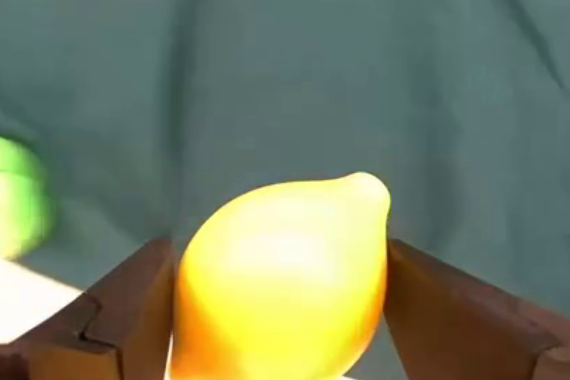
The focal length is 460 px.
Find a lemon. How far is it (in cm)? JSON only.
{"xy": [275, 292], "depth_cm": 8.4}
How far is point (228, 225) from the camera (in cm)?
9.0
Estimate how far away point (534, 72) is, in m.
0.163
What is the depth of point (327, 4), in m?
0.173
